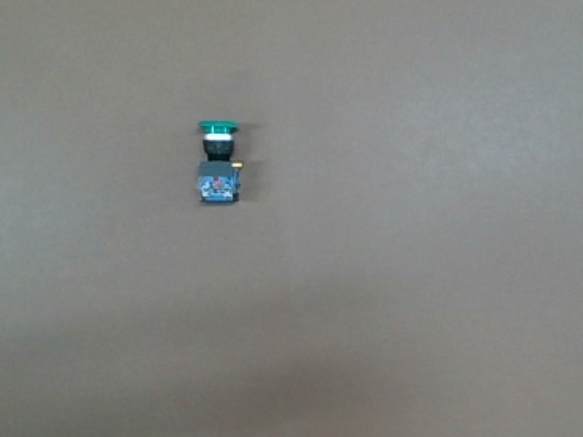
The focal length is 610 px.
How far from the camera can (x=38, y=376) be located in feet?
2.22

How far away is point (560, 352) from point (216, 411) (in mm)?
368

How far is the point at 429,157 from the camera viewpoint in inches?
23.72

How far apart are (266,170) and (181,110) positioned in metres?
0.10

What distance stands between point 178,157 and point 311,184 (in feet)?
0.45

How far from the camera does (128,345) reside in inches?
26.02

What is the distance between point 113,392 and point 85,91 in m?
0.31

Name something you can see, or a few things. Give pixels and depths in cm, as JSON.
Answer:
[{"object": "green-capped button", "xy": [217, 157], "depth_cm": 61.3}]

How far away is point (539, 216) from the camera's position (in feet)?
1.93

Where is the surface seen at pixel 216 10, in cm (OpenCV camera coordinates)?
(-7.1, -20.3, 62.9)

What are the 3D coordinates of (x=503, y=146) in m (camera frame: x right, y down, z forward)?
(0.211, -0.072, 0.591)

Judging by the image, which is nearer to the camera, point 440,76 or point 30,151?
point 440,76

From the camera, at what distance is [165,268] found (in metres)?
0.65

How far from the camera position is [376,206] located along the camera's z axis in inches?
24.14

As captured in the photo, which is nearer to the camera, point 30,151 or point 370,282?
point 370,282

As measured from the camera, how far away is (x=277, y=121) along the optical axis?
62.5cm

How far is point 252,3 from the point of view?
0.62 metres
